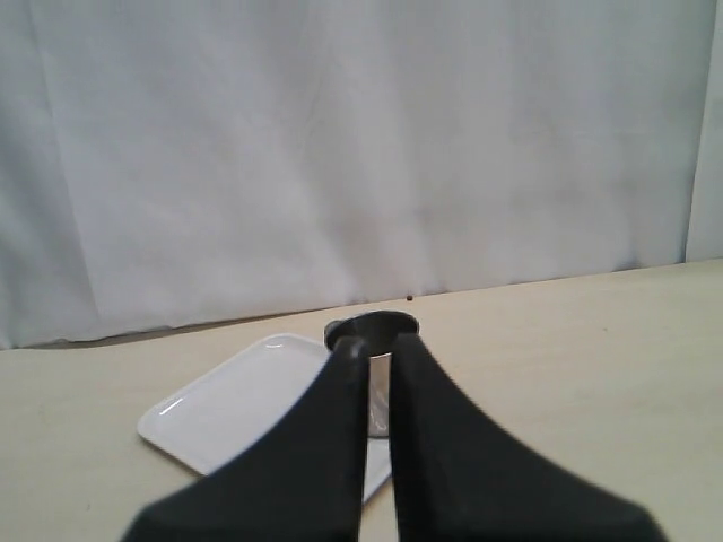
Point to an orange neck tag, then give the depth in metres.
I can't answer that: there isn't an orange neck tag in the photo.
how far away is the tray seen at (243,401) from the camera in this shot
approx. 0.558 meters
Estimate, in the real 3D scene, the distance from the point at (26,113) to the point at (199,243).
approx. 0.246 meters
